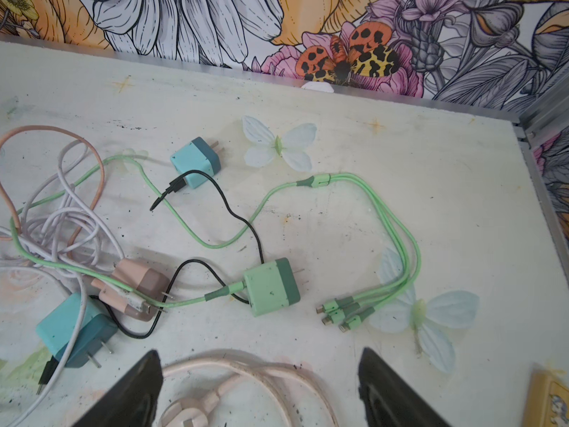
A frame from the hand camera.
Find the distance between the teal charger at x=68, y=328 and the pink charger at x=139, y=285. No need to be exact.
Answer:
Roughly 0.06 m.
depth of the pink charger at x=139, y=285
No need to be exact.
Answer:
Roughly 0.20 m.
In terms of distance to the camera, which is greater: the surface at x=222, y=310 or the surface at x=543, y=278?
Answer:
The surface at x=543, y=278.
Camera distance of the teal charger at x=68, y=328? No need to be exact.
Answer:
Roughly 0.18 m.
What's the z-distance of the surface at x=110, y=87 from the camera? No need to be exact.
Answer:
Roughly 0.34 m.
